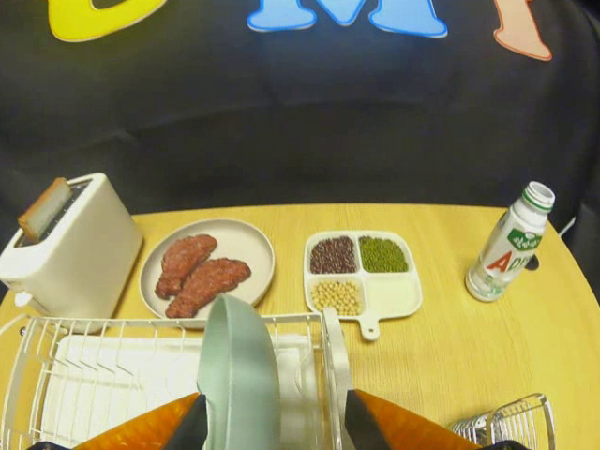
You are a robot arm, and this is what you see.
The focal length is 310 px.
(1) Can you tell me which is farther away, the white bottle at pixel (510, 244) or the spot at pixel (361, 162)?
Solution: The spot at pixel (361, 162)
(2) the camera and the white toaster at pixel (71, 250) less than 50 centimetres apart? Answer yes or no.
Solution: Yes
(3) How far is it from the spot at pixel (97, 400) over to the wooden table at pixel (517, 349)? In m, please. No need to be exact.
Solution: Around 0.55 metres
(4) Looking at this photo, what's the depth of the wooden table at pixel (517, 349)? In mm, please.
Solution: Around 301 millimetres
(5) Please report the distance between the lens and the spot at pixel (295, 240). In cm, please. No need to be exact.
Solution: Around 48 centimetres
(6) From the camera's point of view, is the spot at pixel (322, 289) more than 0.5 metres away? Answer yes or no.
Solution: No
